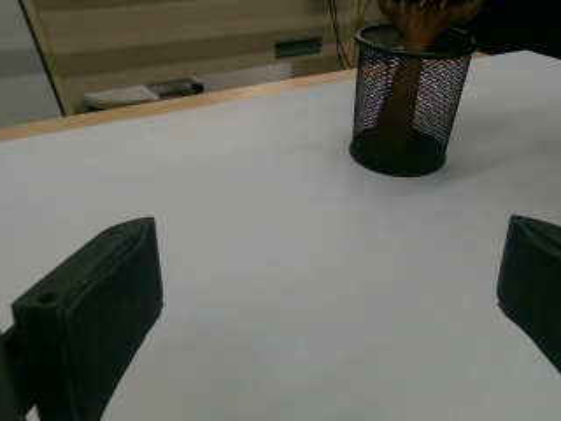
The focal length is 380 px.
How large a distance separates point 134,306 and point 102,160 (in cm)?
28.6

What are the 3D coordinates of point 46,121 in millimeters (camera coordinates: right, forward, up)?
(-274, 446, 104)

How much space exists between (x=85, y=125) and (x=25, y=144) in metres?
0.095

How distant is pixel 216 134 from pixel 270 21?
123.8 centimetres

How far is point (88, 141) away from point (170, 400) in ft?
0.923

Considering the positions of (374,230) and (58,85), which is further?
(58,85)

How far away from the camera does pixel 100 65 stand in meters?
1.271

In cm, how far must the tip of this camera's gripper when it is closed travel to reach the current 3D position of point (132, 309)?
5.6

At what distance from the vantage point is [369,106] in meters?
0.292

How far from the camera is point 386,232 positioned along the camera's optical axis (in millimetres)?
249

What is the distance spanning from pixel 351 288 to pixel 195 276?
8.9cm

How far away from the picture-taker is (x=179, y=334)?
0.189 metres

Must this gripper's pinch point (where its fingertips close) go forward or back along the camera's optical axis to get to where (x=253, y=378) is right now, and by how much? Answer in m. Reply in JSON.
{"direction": "forward", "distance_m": 0.058}

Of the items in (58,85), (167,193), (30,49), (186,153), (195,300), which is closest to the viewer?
(195,300)

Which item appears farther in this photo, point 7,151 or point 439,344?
point 7,151

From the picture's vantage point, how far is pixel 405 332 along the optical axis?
0.188m

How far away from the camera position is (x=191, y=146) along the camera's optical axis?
0.351 meters

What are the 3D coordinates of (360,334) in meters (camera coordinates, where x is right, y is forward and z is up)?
(0.040, 0.187, -0.061)

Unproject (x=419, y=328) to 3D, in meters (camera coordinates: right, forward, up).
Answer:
(0.070, 0.189, -0.059)

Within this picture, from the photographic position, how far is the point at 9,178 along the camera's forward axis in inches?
12.14

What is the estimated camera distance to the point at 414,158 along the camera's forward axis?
297 mm

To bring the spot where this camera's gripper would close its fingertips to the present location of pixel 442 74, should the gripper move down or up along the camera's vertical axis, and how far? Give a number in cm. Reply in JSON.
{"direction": "up", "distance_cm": 10.0}

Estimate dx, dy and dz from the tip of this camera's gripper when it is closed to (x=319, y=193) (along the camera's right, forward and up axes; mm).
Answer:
(17, 174, 19)

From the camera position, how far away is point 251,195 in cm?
28.6

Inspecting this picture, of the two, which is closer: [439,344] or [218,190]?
[439,344]

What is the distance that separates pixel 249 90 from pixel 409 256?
1.180ft

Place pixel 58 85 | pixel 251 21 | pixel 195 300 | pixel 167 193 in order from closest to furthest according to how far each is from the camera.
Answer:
pixel 195 300 → pixel 167 193 → pixel 58 85 → pixel 251 21
